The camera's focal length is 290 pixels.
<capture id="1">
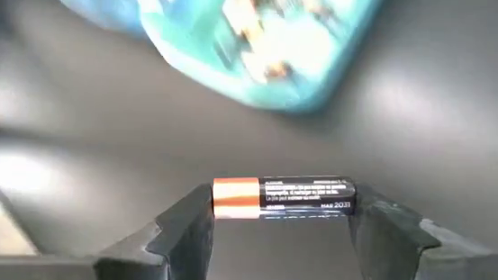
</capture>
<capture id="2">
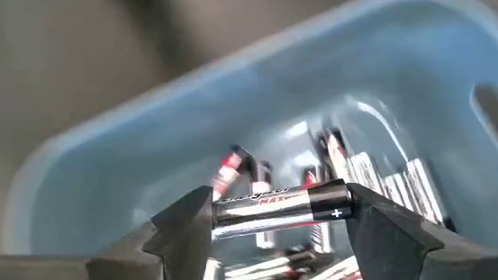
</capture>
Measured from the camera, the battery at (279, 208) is 0.095 metres away.
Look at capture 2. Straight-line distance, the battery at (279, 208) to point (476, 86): 0.096 metres.
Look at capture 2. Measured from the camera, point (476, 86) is 0.120 metres away.
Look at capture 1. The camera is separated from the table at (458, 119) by 0.202 metres.
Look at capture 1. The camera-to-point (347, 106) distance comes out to 0.230 metres.
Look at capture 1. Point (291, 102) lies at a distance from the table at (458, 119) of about 0.116 metres.
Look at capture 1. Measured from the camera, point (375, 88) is 0.223 metres away.
